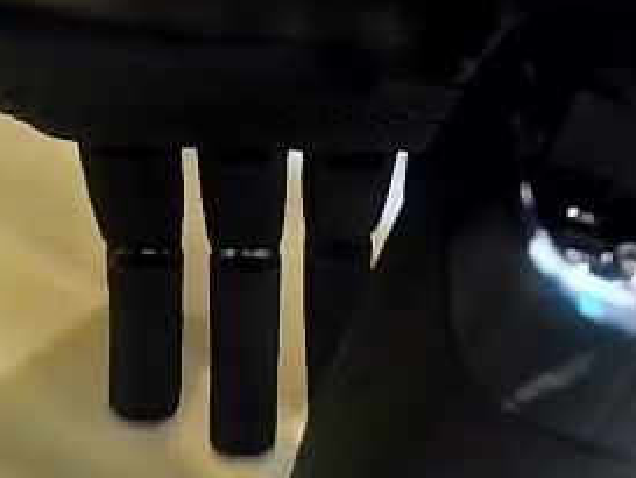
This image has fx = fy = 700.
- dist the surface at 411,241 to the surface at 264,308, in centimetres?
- 7.3 centimetres
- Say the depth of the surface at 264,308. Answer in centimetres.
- 13.2 centimetres
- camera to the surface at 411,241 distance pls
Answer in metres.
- 0.062 metres
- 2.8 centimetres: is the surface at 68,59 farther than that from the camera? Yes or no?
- Yes
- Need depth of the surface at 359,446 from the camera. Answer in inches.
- 2.5 inches
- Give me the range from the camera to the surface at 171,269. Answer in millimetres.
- 131 millimetres
